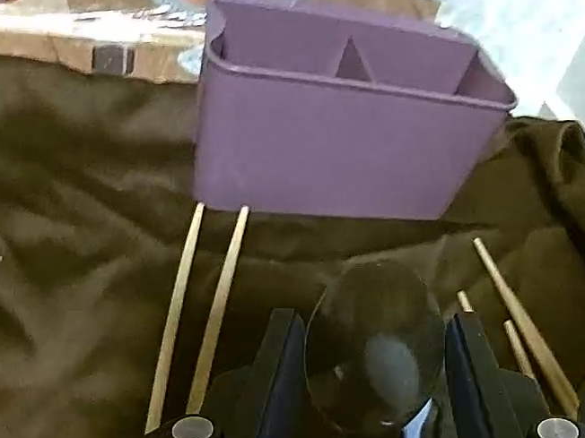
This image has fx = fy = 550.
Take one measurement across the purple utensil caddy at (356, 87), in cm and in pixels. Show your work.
True size ≈ 13.6 cm
Edge pixels: (342, 216), (366, 10)
Apparent size = √((366 − 342)² + (216 − 10)²) = 207 px
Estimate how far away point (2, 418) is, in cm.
18.5
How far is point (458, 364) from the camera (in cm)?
10.5
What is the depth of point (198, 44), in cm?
38.9
